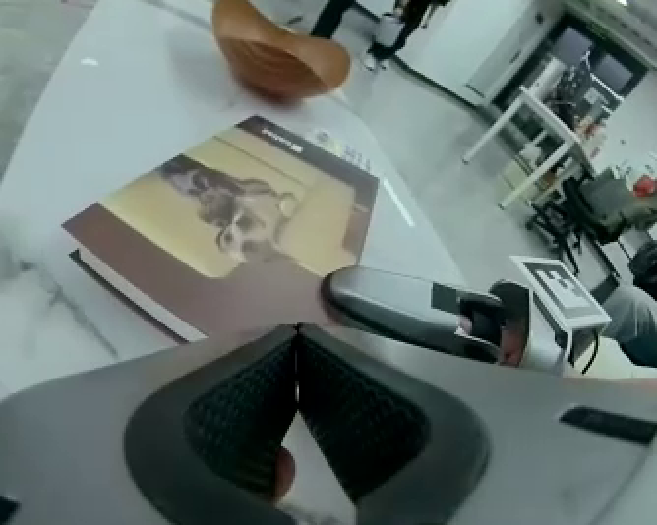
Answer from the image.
depth to pixel column 87, row 120 - 0.194 m
pixel column 508, row 172 z distance from camera - 2.776 m
depth reading for pixel column 494, row 311 - 0.174 m
distance from pixel column 181, row 158 to pixel column 494, row 350 - 0.238 m
pixel column 181, row 158 depth value - 0.194 m
distance camera to pixel column 494, row 350 - 0.162 m
